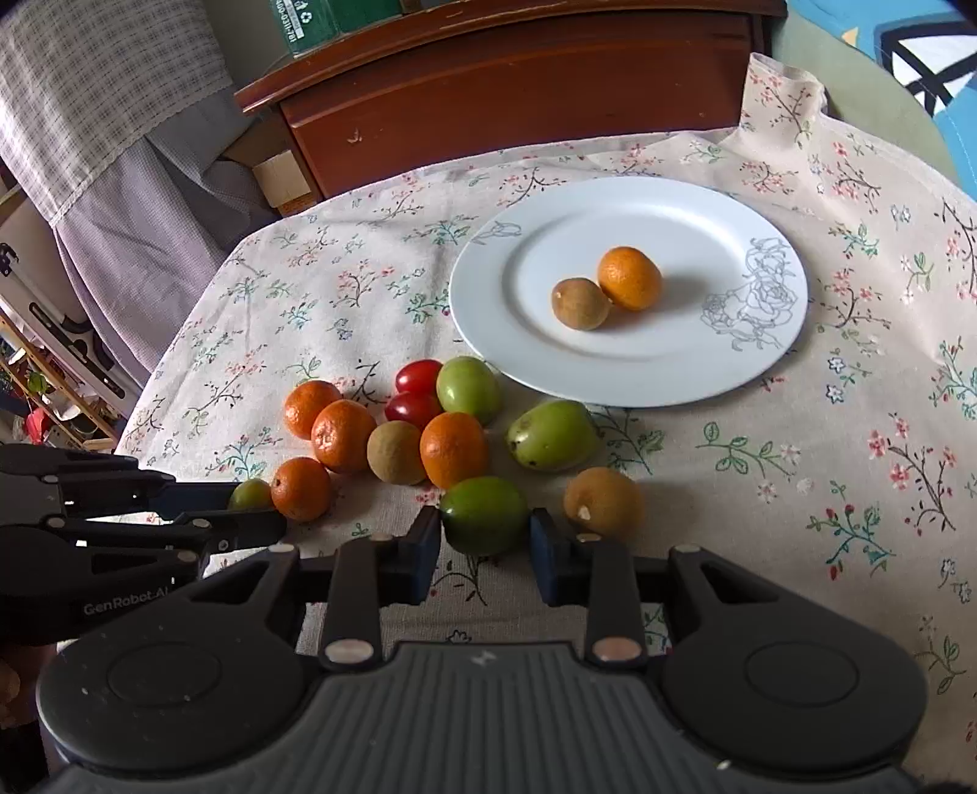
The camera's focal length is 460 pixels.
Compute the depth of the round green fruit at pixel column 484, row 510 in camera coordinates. Maybe 13.7 centimeters.
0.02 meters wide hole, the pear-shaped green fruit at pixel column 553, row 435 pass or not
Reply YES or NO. NO
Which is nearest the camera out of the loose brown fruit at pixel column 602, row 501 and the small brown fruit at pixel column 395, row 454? Going with the loose brown fruit.
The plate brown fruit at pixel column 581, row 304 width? My estimate is 3.0 centimeters.
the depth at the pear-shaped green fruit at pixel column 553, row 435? About 16.9 centimeters from the camera.
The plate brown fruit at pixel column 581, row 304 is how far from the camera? That's 20.6 centimeters.
